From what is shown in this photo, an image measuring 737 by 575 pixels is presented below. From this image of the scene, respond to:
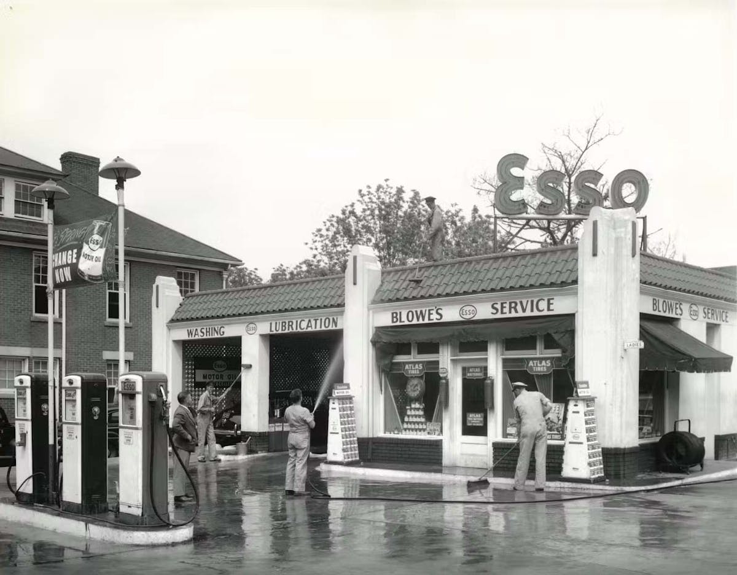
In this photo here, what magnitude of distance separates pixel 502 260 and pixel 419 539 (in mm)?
8205

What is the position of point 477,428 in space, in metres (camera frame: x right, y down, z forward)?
(2.12, 2.74, 17.17)

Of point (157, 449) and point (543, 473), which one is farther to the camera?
point (543, 473)

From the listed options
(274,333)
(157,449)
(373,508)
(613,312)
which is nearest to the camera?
(157,449)

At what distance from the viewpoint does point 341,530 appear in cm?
1061

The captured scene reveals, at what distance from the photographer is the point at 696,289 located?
1758 cm

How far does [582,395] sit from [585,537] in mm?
5059

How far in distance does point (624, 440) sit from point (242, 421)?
33.0ft

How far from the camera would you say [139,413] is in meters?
10.3

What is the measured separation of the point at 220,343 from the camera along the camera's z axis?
23.8 m

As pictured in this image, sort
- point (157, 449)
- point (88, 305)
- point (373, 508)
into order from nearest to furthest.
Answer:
1. point (157, 449)
2. point (373, 508)
3. point (88, 305)

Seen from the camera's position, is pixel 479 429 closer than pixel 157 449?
No

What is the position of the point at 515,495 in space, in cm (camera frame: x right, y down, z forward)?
(228, 322, 1366)

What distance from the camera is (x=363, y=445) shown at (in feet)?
60.5

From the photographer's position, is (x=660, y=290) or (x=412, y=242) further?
(x=412, y=242)

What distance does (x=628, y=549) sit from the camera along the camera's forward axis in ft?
30.0

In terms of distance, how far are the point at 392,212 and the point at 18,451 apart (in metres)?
34.9

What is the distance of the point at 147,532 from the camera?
32.4ft

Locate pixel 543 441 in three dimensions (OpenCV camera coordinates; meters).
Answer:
(2.87, 2.52, 14.44)

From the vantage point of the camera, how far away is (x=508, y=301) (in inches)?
647

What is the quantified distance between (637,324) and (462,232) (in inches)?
1275

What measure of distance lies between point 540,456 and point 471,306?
11.9ft

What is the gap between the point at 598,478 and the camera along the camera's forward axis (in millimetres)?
14445
